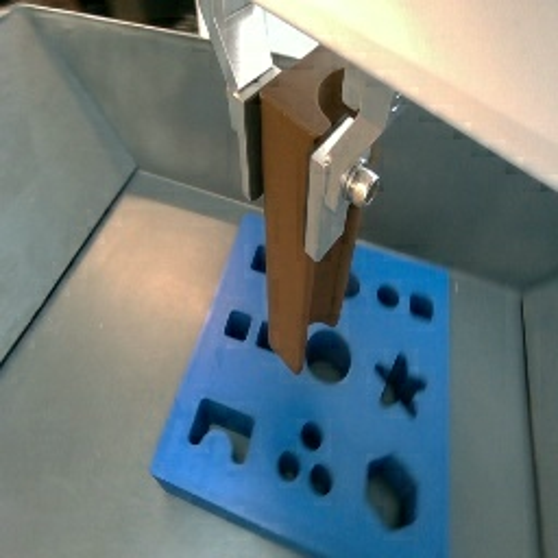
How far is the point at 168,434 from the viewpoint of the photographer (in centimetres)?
28.3

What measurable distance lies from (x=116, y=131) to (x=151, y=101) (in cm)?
8.0

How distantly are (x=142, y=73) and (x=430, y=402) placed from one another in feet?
1.436

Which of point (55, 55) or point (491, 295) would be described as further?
point (55, 55)

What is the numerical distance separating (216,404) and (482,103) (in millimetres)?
272

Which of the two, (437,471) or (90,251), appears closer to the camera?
(437,471)

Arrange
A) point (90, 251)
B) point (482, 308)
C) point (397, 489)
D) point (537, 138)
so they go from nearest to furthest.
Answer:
point (537, 138) → point (397, 489) → point (482, 308) → point (90, 251)

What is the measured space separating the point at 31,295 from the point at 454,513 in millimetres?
471

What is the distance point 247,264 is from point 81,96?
1.051 feet

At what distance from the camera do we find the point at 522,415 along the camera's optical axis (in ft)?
1.101

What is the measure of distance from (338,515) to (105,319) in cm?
29.7

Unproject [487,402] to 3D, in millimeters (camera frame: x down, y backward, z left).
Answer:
(94, -342, -217)

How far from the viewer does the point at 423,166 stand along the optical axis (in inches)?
14.78

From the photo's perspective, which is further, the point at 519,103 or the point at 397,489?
the point at 397,489

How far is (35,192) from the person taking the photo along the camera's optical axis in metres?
0.412

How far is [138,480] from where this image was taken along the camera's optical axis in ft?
1.024

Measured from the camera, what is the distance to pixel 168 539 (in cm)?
29.1

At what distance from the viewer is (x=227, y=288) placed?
0.350 meters

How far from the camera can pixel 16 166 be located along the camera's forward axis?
40.3 cm

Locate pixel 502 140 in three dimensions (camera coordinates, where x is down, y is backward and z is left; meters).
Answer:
(-0.020, -0.064, -0.044)

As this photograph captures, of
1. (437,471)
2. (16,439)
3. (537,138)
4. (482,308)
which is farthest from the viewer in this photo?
(482,308)

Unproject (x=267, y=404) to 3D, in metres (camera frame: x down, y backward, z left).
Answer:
(0.081, -0.294, 0.005)

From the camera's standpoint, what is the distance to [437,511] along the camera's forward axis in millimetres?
254
